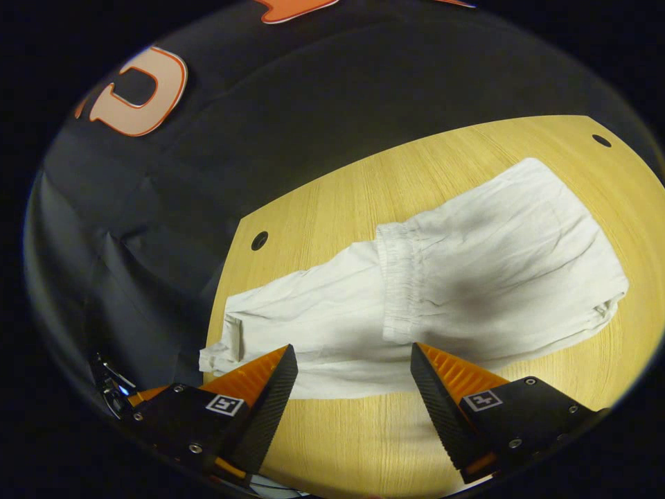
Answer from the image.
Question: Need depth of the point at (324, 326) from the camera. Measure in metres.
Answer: about 0.282 m

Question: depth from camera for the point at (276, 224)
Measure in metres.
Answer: about 0.565 m

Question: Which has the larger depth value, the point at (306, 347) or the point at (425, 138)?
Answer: the point at (425, 138)

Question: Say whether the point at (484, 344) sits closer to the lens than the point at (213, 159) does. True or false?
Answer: true

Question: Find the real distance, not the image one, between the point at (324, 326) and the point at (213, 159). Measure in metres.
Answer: about 0.502 m

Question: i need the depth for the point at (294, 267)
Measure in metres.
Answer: about 0.429 m

